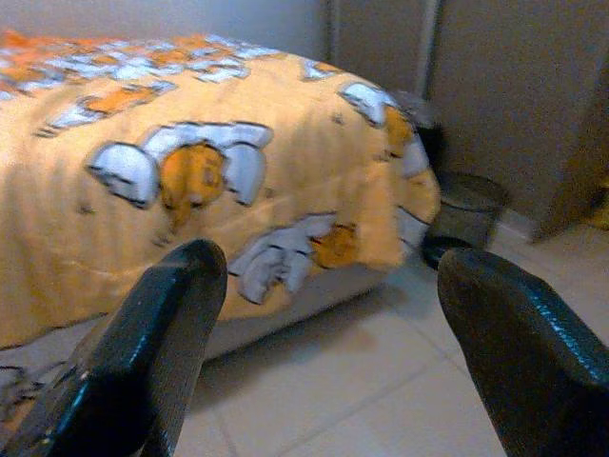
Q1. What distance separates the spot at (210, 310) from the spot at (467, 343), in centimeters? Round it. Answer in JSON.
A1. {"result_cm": 6}

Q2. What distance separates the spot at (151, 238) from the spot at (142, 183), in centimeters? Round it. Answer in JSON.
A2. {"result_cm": 9}

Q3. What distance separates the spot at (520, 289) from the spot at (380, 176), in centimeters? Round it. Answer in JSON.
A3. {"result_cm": 77}

